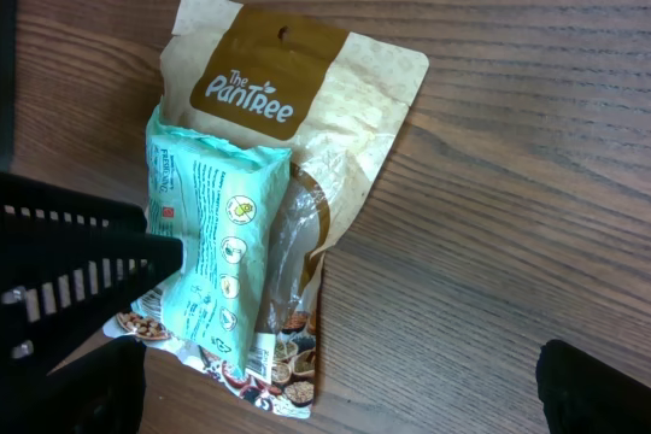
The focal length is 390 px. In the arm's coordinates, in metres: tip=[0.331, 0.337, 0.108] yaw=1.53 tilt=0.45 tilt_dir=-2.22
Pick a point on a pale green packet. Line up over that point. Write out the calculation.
Pale green packet: at (216, 182)
Spot straight below the gripper: (434, 247)
Error right in the picture: about -0.084 m
Error up in the picture: about 0.035 m
Picture right, in the arm's axes = (cos(yaw), sin(yaw)) = (cos(1.53), sin(1.53)) = (0.041, 0.999)
Picture up, in the arm's axes = (-sin(yaw), cos(yaw)) = (-0.999, 0.041)
Move = error right * picture right + error up * picture up = -0.084 * (0.041, 0.999) + 0.035 * (-0.999, 0.041) = (-0.038, -0.082) m
New position = tip + move = (0.331, 0.337) + (-0.038, -0.082) = (0.293, 0.255) m
Distance to move = sqrt((-0.038)^2 + (-0.082)^2) = 0.090 m
Lined up to begin with (within 0.02 m)? 0.090 >= 0.02, so no
